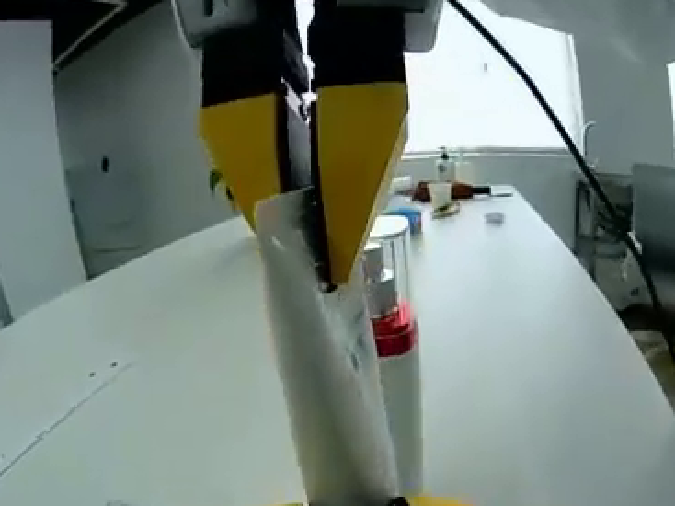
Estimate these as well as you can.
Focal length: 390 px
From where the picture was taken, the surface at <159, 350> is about 44.6 centimetres away.
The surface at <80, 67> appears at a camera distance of 300.5 centimetres.
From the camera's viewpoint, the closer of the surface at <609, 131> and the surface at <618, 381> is the surface at <618, 381>.
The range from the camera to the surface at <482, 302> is 46.3 centimetres.
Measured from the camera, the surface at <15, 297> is 203.5 centimetres away.
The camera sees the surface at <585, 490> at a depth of 17.0 centimetres.
